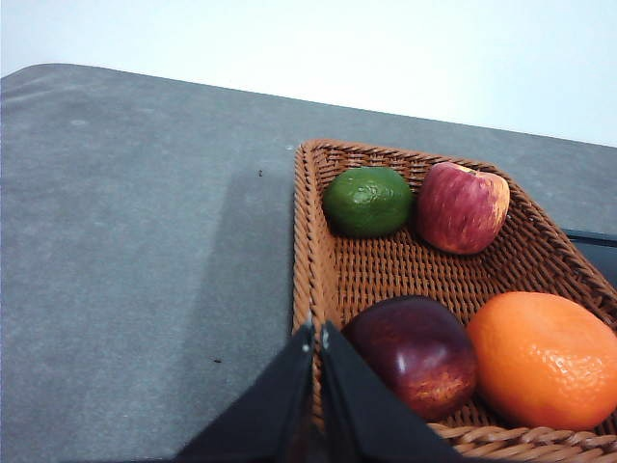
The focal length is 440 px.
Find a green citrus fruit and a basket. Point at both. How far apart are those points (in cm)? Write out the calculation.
Green citrus fruit: pixel (367, 200), depth ≈ 33.8 cm
Basket: pixel (343, 274), depth ≈ 32.3 cm
Difference across the image ≈ 5.9 cm
Depth difference = 33.8 - 32.3 = 1.5 cm
Total distance = √(difference across the image² + depth difference²) = √(5.9² + 1.5²) = 6.1 cm
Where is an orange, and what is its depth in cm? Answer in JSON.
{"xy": [547, 356], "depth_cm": 20.8}
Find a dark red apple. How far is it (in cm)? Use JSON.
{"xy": [408, 337], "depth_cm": 19.9}
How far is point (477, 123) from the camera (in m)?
0.752
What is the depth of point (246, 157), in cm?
49.7
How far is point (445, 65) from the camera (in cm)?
69.5
